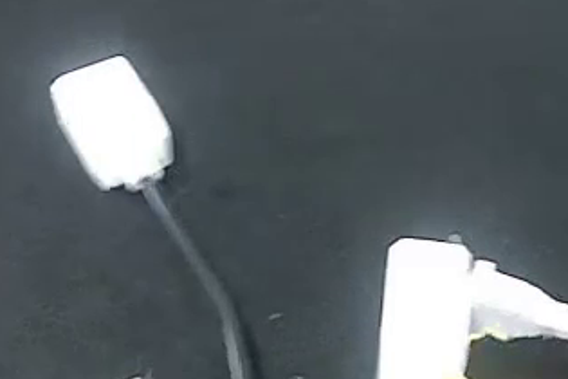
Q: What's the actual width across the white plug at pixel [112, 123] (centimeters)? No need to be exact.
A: 3 cm
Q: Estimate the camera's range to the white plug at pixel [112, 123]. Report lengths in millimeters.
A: 296 mm
